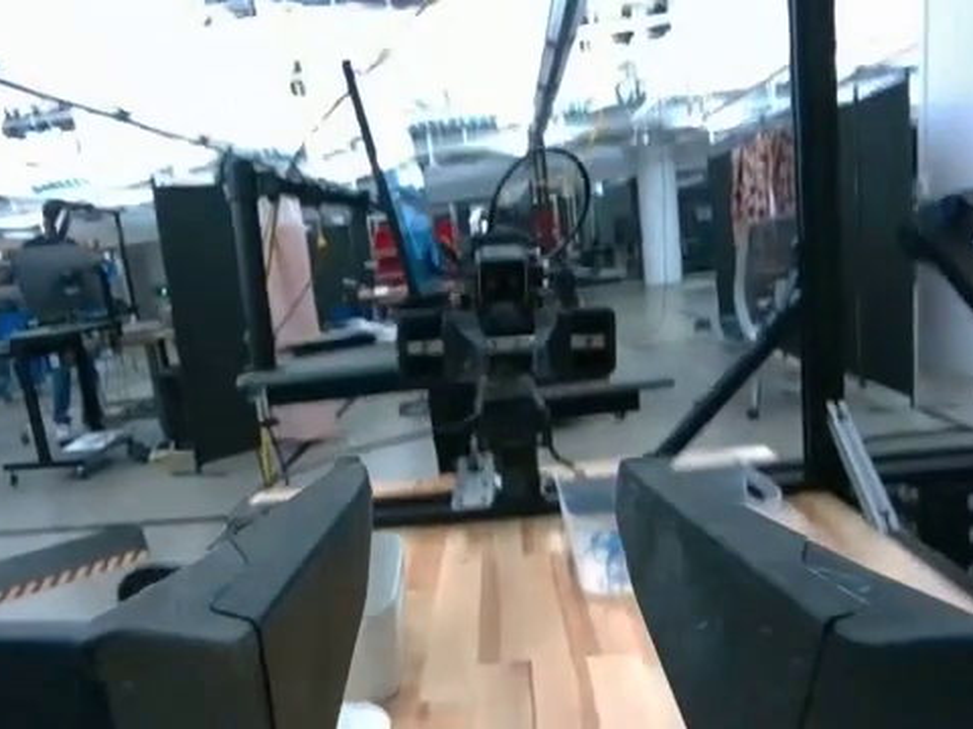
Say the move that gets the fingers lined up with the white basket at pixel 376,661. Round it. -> left 6 cm, down 32 cm
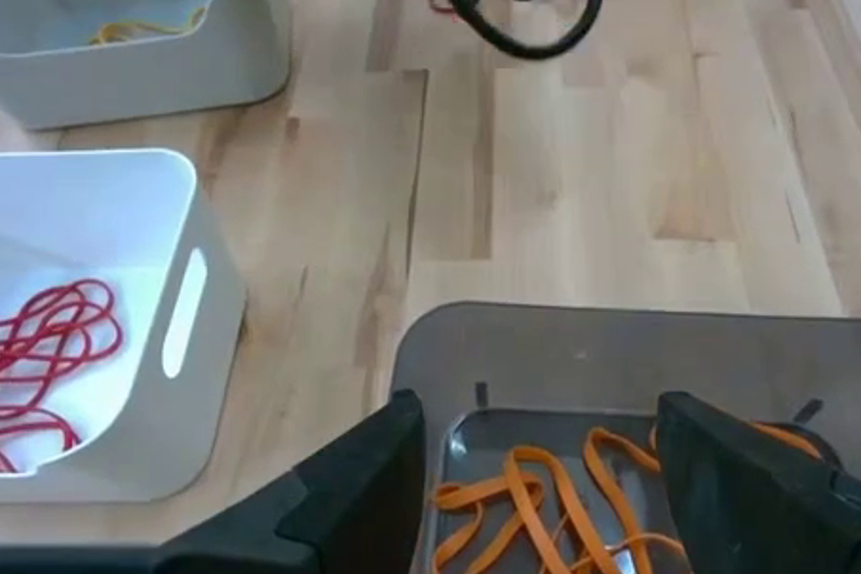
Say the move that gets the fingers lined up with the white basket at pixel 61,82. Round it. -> left 26 cm, up 6 cm
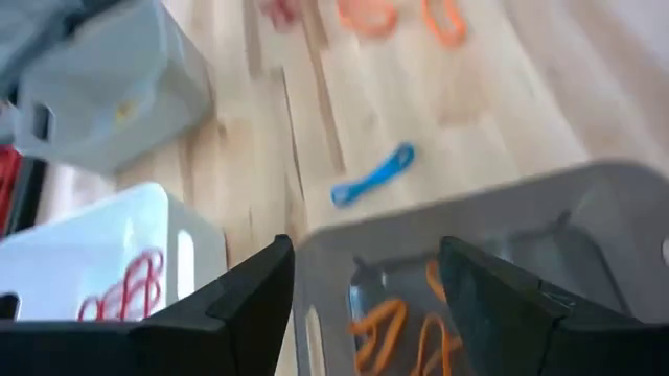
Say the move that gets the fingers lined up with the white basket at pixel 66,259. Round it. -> left 28 cm, down 12 cm
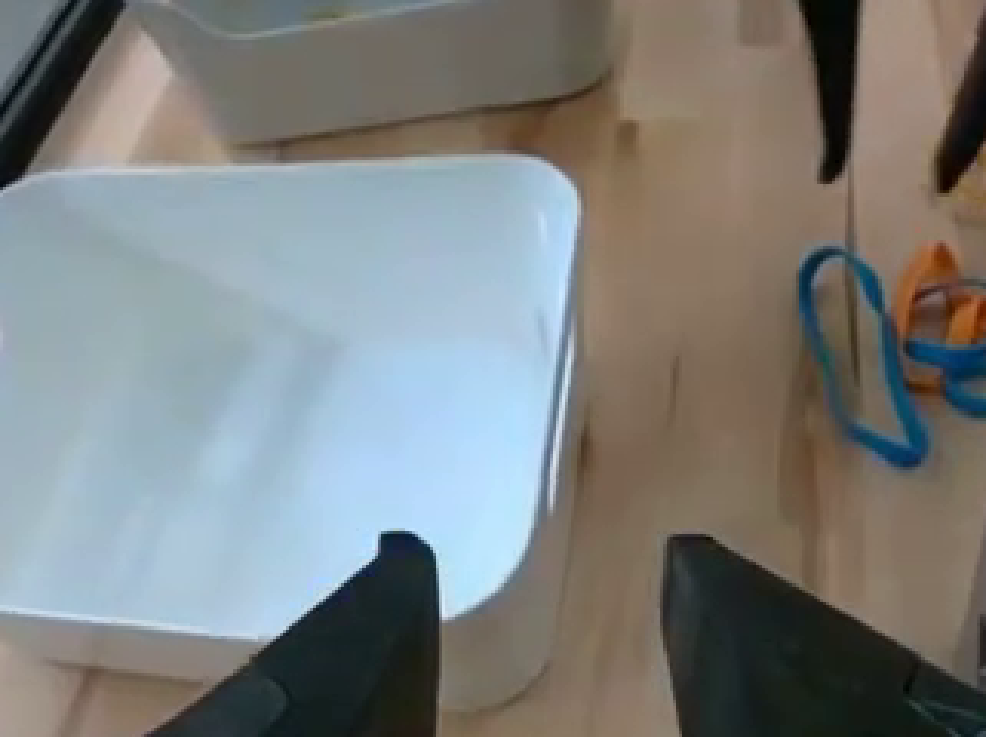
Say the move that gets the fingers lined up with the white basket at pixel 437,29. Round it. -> left 2 cm, up 6 cm
